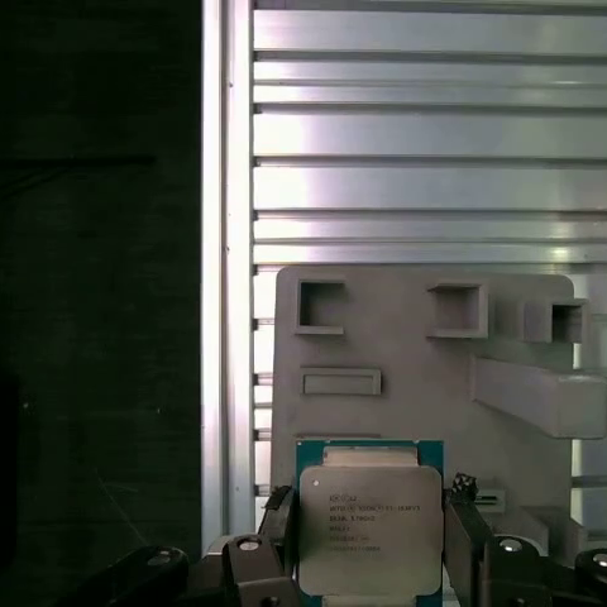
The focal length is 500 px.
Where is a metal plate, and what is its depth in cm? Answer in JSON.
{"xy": [372, 521], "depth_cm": 14.9}
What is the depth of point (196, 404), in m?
1.18
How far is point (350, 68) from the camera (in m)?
0.37
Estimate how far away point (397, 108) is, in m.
0.37
